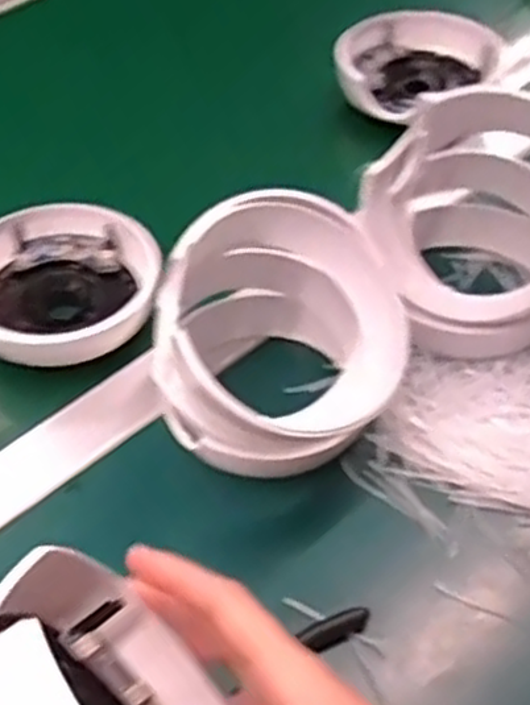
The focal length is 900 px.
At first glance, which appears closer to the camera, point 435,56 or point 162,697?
point 162,697

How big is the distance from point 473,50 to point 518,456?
0.366m

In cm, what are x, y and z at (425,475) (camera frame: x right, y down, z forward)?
(8.3, 6.5, 47.1)

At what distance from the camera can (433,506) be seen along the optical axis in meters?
0.459

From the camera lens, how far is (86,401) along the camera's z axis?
1.585ft

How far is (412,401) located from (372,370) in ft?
0.186

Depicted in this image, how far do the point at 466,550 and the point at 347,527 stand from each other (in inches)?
2.30

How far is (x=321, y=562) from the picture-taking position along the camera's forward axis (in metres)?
0.437

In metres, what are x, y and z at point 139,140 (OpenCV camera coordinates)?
(-0.204, -0.335, 1.474)

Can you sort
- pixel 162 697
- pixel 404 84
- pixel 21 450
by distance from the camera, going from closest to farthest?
pixel 162 697 < pixel 21 450 < pixel 404 84

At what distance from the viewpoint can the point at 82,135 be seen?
147.3 centimetres

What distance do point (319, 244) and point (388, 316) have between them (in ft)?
0.166

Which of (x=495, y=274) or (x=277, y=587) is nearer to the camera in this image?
(x=277, y=587)

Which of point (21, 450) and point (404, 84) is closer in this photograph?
point (21, 450)

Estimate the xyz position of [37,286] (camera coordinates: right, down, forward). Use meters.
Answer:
(-0.139, -0.039, 0.547)

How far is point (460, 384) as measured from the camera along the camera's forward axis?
0.502 m

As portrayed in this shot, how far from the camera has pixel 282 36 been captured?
1335mm

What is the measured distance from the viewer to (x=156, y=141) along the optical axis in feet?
4.821

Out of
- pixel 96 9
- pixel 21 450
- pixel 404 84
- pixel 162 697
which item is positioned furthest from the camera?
pixel 96 9

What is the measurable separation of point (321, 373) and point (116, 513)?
0.497ft

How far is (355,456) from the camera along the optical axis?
48.1 centimetres

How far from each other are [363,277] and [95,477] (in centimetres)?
17.1

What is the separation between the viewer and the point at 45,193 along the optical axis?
4.944ft
